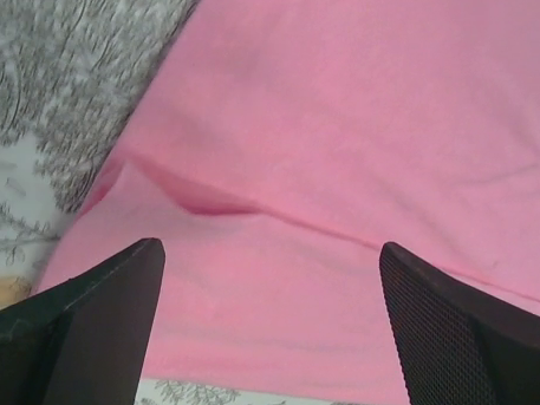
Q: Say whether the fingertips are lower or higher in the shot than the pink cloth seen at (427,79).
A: lower
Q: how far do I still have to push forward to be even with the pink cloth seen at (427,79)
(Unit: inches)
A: 4 inches
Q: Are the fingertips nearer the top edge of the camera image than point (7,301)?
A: yes
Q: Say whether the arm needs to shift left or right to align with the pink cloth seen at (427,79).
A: right
